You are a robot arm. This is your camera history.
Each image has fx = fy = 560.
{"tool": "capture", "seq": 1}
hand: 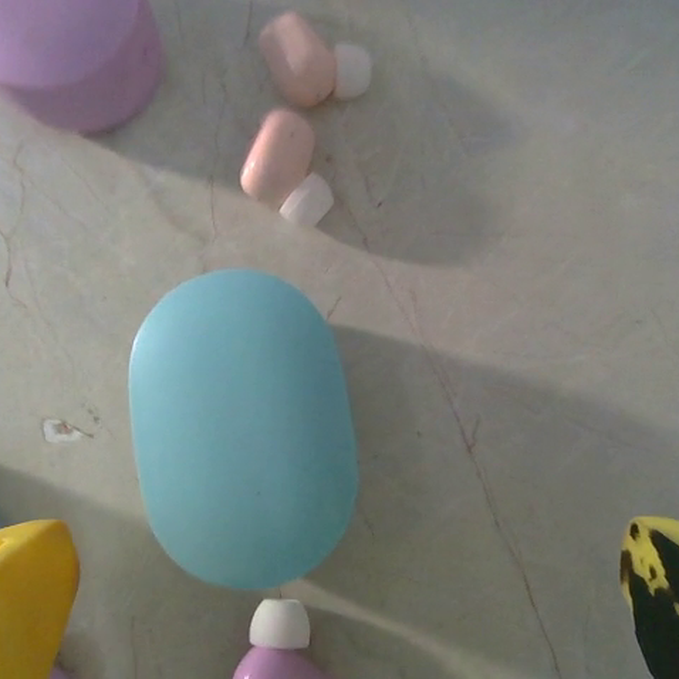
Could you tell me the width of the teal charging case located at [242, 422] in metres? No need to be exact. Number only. 0.04
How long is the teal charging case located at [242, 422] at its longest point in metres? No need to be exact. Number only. 0.06
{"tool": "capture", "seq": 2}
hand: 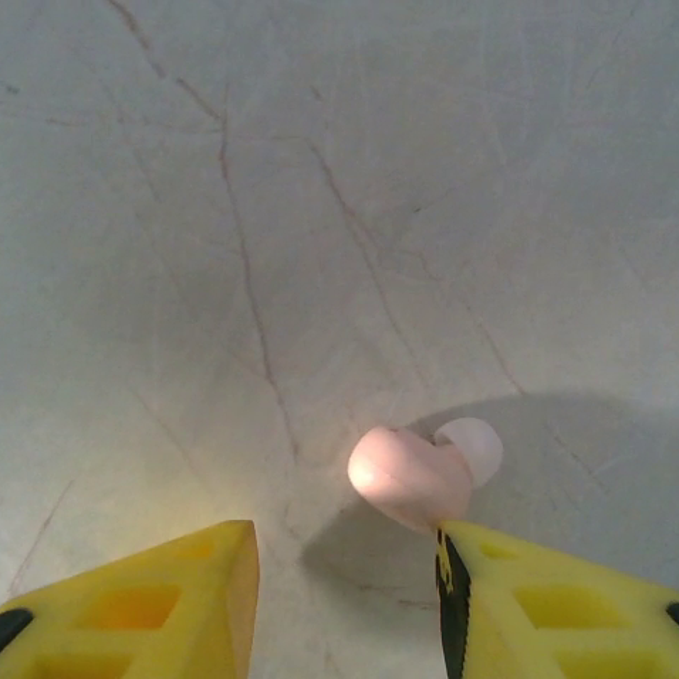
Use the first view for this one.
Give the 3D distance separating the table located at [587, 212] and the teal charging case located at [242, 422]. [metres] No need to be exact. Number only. 0.10
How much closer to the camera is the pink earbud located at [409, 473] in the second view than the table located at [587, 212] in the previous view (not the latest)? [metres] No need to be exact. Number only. 0.04
